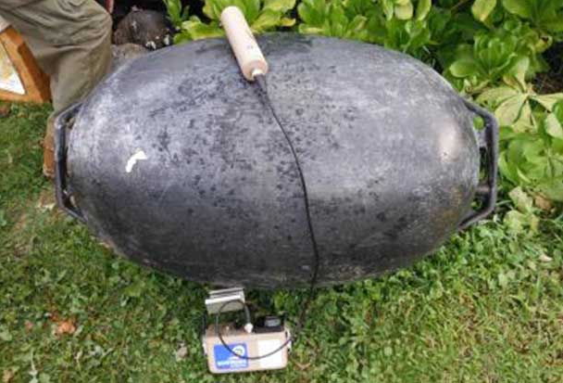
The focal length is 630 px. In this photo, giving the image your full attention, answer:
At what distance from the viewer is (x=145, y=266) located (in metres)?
1.75

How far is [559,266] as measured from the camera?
7.06 ft

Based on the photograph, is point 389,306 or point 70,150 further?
point 389,306

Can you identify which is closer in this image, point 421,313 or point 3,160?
point 421,313

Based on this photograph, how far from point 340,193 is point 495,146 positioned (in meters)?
0.50

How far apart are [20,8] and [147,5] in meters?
0.91

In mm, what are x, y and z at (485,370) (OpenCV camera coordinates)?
(633, 554, 1959)

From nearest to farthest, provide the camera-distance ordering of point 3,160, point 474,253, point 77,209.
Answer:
point 77,209, point 474,253, point 3,160

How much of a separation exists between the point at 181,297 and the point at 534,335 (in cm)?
116

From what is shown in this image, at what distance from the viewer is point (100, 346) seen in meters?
2.05

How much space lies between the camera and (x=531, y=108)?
2.41 metres

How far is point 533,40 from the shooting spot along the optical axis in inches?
95.6

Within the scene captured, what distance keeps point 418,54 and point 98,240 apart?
1.42m

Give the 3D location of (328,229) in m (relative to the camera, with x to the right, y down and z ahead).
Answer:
(0.11, 0.09, 1.49)

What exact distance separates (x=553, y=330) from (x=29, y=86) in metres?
2.33

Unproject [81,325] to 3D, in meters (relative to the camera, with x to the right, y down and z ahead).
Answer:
(-0.66, 0.44, 2.09)

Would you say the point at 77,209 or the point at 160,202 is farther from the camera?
the point at 77,209

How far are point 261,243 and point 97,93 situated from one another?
1.95 feet

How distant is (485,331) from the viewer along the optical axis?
2.03 m

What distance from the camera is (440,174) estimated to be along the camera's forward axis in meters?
1.55

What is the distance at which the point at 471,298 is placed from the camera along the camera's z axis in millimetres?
2090

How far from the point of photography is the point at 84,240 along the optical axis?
230cm

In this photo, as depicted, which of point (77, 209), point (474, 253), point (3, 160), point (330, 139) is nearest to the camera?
point (330, 139)
